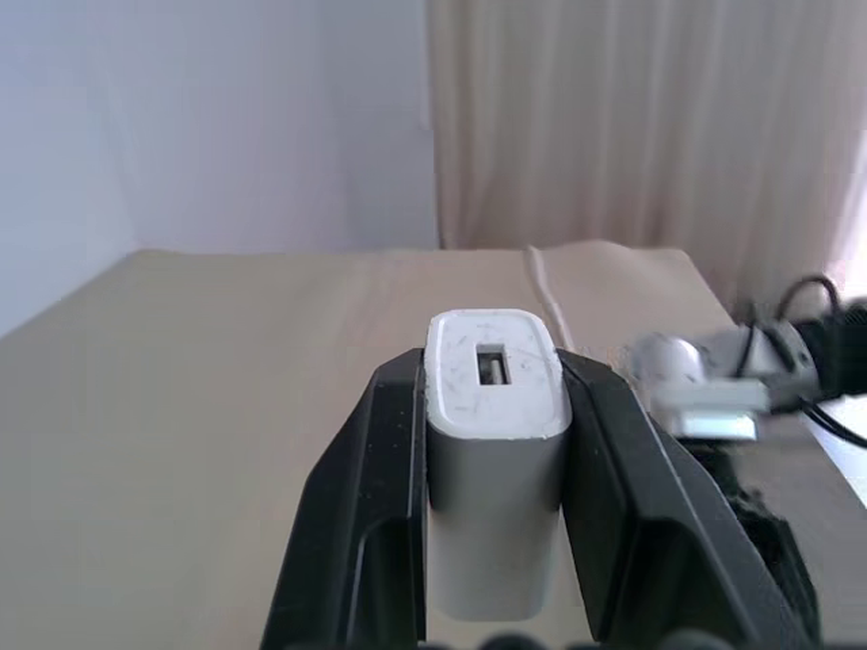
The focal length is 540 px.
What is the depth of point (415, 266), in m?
0.73
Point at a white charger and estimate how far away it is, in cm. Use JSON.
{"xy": [495, 459], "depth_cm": 7.4}
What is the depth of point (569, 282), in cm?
64.6
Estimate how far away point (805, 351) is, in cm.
33.4
